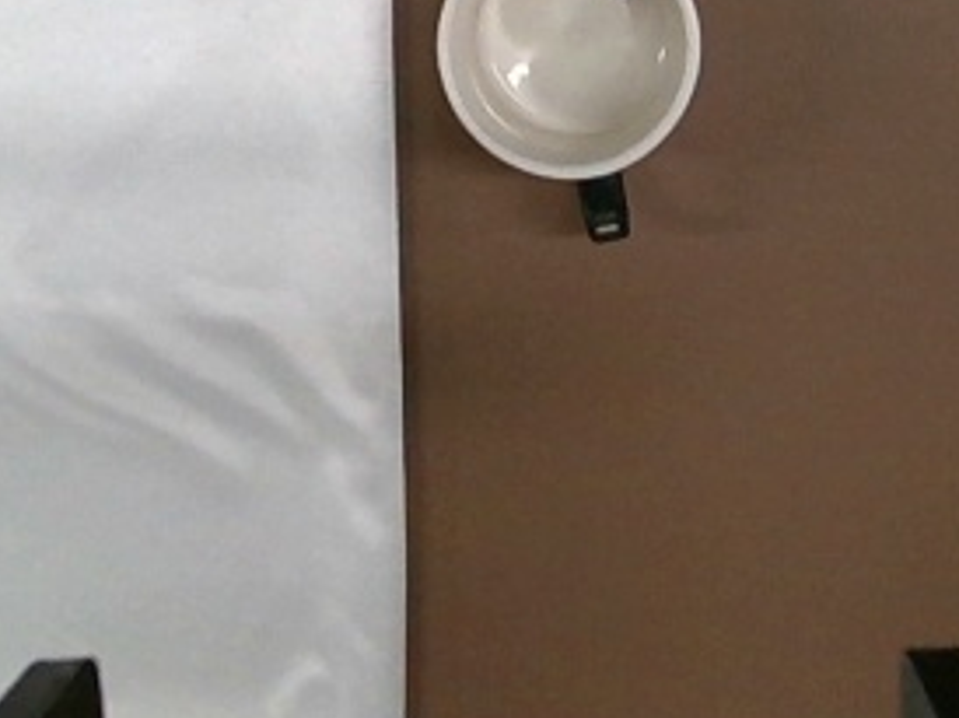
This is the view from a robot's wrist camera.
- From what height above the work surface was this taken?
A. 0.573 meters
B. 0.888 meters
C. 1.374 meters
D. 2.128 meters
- A.
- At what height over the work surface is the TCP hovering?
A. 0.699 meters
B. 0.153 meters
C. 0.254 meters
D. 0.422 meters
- D.
